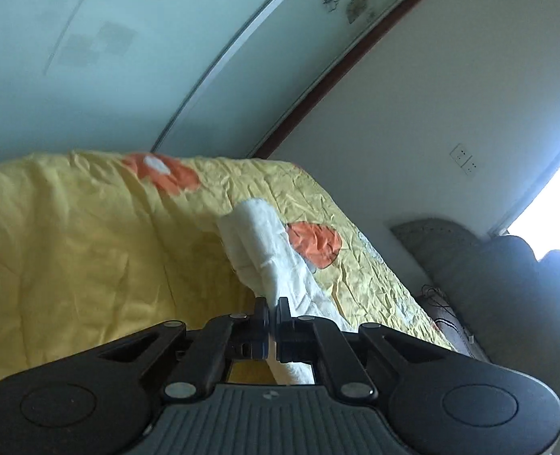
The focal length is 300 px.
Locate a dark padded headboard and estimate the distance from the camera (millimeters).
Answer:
(515, 285), 1228 millimeters

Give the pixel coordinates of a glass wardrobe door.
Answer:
(112, 44)

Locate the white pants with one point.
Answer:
(269, 245)

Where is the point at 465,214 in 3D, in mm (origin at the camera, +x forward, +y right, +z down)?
(1323, 947, -70)

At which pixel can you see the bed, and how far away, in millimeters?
[72,245], 164 millimeters

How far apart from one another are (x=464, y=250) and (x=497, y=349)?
679mm

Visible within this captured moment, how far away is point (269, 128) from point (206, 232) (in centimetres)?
130.3

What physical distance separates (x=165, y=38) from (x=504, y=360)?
2142 mm

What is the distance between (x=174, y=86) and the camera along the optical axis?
0.685 metres

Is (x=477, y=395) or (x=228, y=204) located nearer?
(x=477, y=395)

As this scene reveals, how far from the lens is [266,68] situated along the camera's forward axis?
38.65 inches

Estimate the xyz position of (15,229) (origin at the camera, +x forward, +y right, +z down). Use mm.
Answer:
(136, -169, 0)

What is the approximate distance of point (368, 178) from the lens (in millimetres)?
1468

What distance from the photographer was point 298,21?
84.5 centimetres

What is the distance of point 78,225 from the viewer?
17.8 cm

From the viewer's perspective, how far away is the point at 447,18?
3.728 feet

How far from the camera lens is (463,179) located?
1.300 meters

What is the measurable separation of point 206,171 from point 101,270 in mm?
228

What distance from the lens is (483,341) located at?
1.334m

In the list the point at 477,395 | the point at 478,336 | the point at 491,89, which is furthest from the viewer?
the point at 478,336

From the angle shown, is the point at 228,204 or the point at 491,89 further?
the point at 491,89
